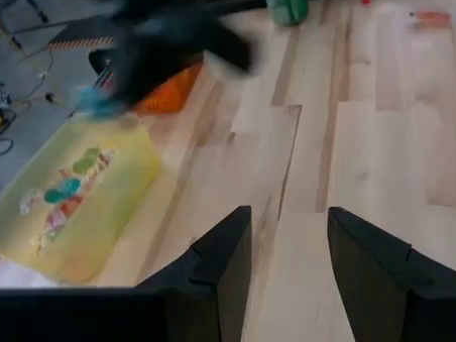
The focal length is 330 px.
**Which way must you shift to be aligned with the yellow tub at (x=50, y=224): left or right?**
left

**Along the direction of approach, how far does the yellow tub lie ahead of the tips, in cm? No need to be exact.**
21

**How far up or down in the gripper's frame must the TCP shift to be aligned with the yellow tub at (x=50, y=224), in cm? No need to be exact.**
down 13

